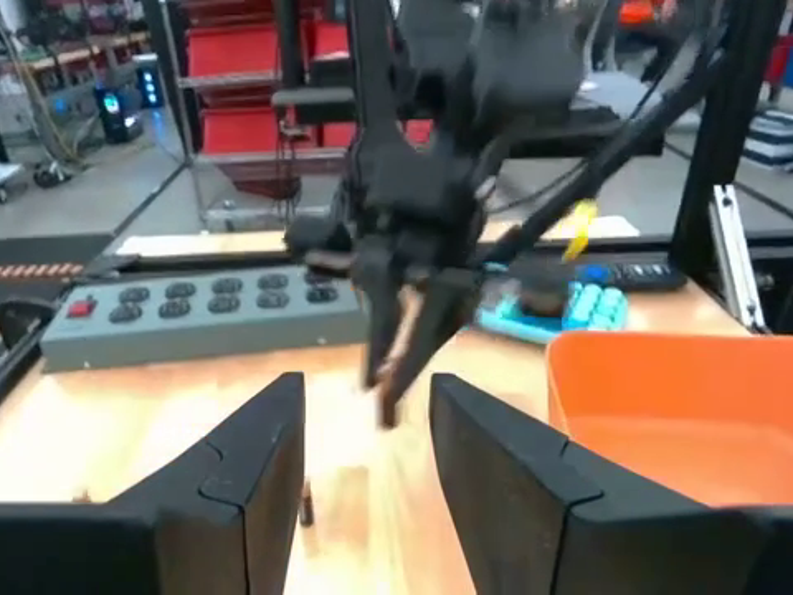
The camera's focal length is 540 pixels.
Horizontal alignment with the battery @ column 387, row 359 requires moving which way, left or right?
Right for the battery @ column 387, row 359.
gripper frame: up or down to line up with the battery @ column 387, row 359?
Go down.
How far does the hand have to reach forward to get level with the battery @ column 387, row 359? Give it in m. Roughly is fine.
0.21 m along the approach axis.
